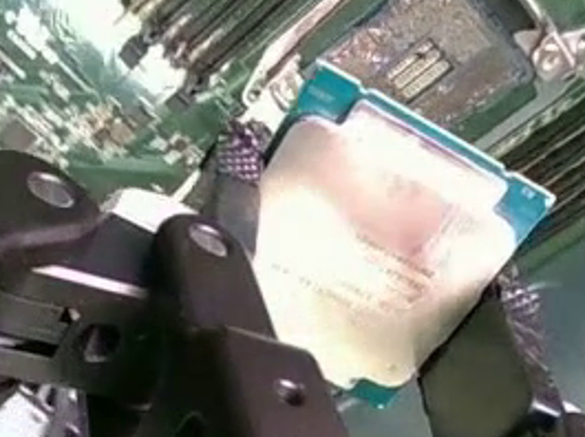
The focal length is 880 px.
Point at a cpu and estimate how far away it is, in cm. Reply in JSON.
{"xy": [413, 219], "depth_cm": 14.1}
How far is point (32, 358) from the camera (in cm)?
10.2
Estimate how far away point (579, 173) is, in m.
0.30
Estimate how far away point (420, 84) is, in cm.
28.8
